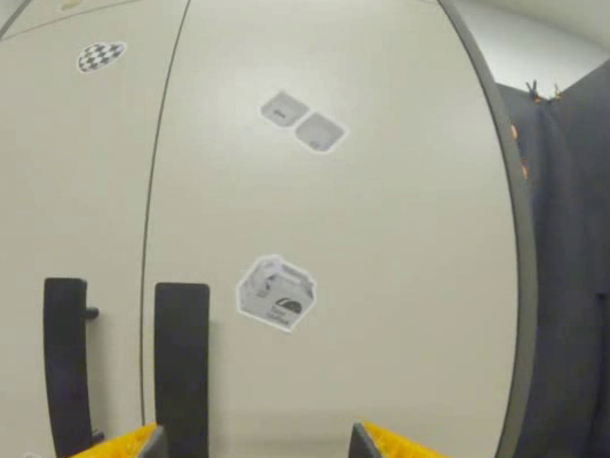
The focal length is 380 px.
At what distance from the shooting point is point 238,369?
193 mm

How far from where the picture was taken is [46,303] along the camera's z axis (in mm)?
165

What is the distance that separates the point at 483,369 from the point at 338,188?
158mm

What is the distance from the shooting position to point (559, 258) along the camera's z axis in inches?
30.75

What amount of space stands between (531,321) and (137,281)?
255 mm

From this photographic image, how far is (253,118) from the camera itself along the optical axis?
235mm

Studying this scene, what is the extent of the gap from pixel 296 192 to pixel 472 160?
0.412 feet

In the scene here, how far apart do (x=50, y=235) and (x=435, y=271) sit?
0.830 feet

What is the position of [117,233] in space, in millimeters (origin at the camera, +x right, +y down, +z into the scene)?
(-118, -1, 211)

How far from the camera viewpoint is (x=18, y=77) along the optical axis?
24.8 cm

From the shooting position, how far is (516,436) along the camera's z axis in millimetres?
182

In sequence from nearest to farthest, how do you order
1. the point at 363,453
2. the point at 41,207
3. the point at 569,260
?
the point at 363,453 → the point at 41,207 → the point at 569,260

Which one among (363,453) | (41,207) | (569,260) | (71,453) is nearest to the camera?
(363,453)

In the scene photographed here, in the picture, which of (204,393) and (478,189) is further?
(478,189)

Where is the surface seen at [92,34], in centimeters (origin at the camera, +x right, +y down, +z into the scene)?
(-18.9, -22.7, 26.4)

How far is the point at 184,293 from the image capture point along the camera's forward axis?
0.573 ft

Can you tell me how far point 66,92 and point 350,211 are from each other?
0.830ft

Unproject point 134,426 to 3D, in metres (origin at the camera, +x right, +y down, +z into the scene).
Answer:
(-0.106, 0.139, 0.181)

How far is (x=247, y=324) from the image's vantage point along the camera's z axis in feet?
0.656

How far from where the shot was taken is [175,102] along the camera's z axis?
0.238m

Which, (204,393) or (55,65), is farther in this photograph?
(55,65)

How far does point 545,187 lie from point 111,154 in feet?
3.264

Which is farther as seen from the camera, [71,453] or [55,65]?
[55,65]
